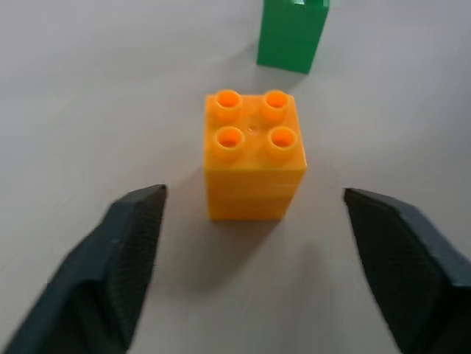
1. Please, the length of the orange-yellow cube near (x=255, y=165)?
approx. 4.6 cm
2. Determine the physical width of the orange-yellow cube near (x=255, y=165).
approx. 3.0 cm
